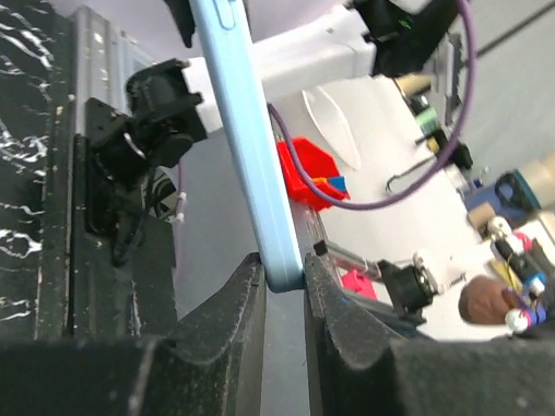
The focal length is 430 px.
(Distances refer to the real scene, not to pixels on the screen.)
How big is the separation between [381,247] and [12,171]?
78.72 inches

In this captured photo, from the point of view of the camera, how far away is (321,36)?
435 mm

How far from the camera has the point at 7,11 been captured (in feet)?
1.654

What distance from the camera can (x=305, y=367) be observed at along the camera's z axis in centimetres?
62.4

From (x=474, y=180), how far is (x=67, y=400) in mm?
2501

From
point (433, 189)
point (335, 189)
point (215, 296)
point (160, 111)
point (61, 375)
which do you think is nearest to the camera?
point (61, 375)

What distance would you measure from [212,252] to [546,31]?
268.7 centimetres

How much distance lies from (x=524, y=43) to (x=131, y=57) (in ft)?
8.385

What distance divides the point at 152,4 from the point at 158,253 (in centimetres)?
40.2

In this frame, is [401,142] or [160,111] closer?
[160,111]

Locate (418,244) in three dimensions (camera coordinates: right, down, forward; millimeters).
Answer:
(719, 183, 2150)

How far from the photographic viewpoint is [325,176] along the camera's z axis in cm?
98.8

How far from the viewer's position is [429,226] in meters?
2.159

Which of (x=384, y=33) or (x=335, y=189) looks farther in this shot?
(x=335, y=189)

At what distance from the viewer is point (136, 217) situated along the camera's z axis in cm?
49.2

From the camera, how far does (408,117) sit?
7.862 feet

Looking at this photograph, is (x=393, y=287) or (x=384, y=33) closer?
(x=384, y=33)

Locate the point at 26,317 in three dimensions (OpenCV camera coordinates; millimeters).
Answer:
(-201, 88, 346)

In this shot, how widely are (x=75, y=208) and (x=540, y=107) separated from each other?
2561 millimetres

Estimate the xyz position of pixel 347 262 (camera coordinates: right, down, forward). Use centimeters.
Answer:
(15.2, 11.7, 91.4)

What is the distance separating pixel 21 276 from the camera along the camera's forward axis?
0.359m

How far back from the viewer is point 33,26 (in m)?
0.528

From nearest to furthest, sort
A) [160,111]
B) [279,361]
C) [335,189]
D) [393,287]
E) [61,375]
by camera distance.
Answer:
[61,375]
[160,111]
[279,361]
[335,189]
[393,287]
